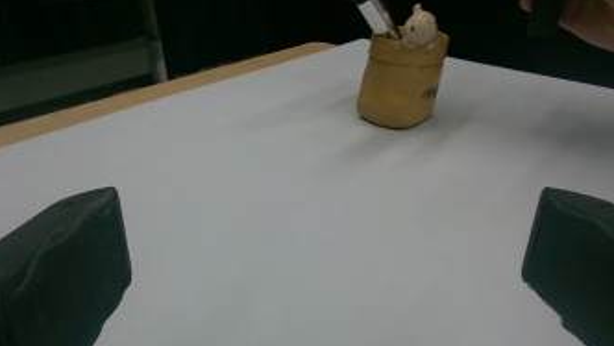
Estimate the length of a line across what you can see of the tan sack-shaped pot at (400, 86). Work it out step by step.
True size ~ 7.1 cm
Edges: (367, 68), (438, 86)
Apparent size = sqrt((438 - 367)**2 + (86 - 68)**2) = 73 px
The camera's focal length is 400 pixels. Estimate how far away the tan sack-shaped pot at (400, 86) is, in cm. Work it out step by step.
Distance from the camera = focal length * true size / apparent size = 400 * 7.1 / 73 = 38.9 cm
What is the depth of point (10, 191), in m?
0.29
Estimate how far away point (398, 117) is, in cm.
37.8
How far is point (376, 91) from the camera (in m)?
0.38
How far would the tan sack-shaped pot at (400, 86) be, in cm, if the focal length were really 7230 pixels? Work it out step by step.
Distance from the camera = focal length * true size / apparent size = 7230 * 7.1 / 73 = 703.2 cm
